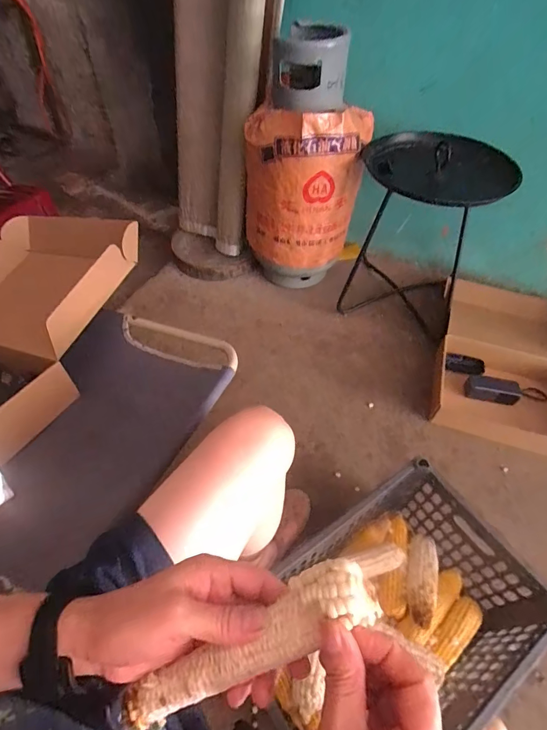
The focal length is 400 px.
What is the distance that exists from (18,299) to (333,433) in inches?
34.65

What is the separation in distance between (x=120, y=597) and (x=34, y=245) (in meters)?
0.919

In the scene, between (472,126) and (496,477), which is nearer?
(496,477)

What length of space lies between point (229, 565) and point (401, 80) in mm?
1483

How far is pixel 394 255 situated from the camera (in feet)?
4.951

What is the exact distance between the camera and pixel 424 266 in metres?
1.488

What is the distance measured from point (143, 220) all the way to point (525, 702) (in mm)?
2178

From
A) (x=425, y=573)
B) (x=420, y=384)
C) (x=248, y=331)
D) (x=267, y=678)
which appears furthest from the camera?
(x=248, y=331)

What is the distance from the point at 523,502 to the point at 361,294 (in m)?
0.731

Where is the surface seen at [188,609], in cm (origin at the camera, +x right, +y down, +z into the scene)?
(-5.3, 15.4, 25.0)

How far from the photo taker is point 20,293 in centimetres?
100.0

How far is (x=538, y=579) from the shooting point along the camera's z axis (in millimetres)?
627

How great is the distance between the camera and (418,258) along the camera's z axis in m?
1.509

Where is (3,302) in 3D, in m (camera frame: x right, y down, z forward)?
(-0.696, -0.160, 1.019)

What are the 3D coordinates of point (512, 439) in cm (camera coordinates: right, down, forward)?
(62.2, 19.5, 103.0)

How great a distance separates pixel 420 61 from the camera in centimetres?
121.0

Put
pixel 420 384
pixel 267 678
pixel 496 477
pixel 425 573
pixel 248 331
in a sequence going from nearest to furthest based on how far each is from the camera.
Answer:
pixel 267 678, pixel 425 573, pixel 496 477, pixel 420 384, pixel 248 331

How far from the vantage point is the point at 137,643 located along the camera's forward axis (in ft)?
0.798

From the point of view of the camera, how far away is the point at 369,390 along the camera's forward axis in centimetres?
110.2

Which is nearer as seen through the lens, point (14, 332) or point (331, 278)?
point (14, 332)

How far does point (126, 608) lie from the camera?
25.6cm

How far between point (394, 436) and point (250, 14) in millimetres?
1237

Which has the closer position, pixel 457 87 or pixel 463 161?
pixel 463 161
